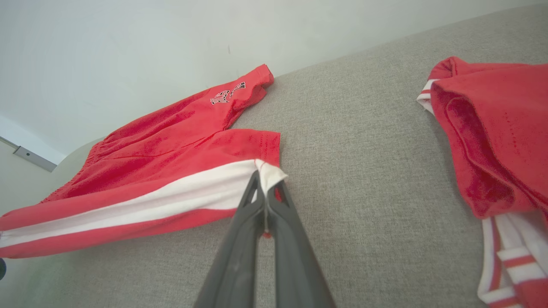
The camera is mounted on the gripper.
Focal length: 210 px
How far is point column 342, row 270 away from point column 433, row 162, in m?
0.095 m

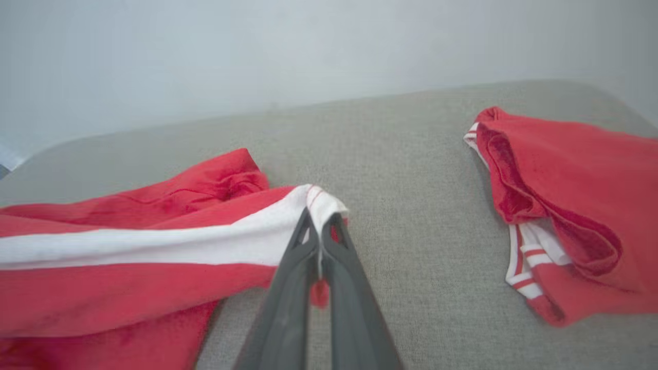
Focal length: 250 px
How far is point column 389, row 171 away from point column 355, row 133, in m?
0.066 m

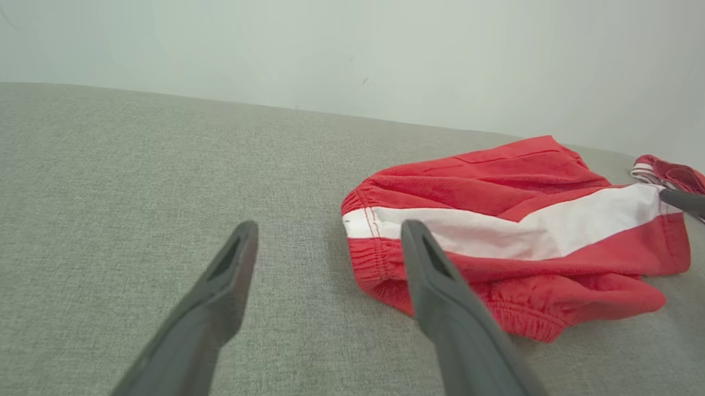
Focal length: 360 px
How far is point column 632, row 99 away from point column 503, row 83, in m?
0.307 m

